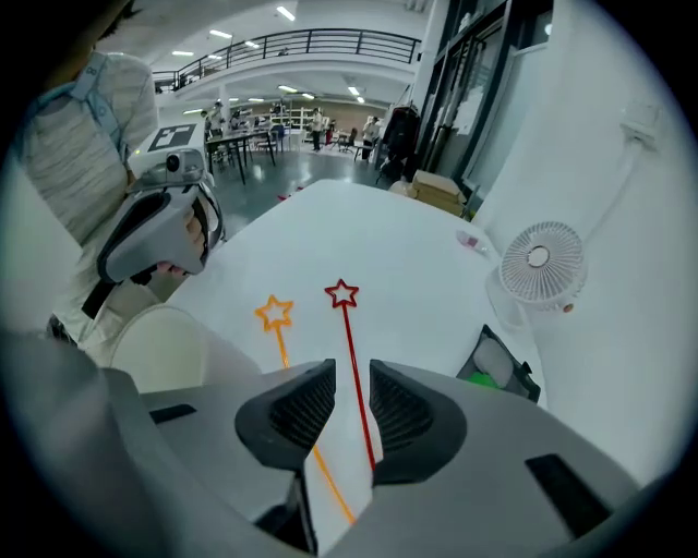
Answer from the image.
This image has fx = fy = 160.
farther item, the spot at column 387, row 157 vs the spot at column 493, row 263: spot at column 387, row 157
the spot at column 411, row 261 depth (from camera) (mm): 280
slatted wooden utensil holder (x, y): slatted wooden utensil holder not visible
